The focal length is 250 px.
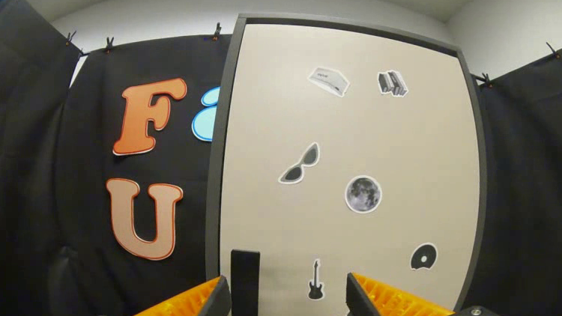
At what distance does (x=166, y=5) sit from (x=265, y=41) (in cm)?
163.4

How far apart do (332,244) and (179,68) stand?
909 millimetres

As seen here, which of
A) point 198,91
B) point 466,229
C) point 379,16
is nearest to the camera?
point 466,229

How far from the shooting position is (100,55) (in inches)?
34.29

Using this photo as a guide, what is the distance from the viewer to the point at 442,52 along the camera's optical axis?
31.9 cm

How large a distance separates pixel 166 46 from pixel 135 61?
0.165 meters

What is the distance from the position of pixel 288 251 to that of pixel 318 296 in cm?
8.3

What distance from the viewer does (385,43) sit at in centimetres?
31.5

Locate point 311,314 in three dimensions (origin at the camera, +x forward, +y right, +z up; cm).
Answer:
(25.2, 4.0, -23.5)

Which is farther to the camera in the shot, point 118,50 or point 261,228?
point 118,50

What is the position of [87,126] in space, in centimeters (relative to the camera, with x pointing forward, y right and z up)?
(76.8, -82.5, 16.4)

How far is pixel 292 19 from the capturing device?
31.7 centimetres

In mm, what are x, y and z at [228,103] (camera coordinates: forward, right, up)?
(291, -66, 78)

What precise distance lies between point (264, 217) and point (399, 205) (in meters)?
0.171

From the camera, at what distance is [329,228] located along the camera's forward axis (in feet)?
0.885

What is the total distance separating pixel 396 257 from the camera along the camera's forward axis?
0.262m

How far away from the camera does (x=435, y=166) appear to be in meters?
0.281

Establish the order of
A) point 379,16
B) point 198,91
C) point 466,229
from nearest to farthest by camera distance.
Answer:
point 466,229, point 198,91, point 379,16

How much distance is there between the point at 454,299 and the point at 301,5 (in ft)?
5.821

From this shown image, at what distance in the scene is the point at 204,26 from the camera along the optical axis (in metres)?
1.259

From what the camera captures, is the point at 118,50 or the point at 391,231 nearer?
the point at 391,231

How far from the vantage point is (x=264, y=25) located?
1.023 ft

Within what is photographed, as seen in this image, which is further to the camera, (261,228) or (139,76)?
(139,76)
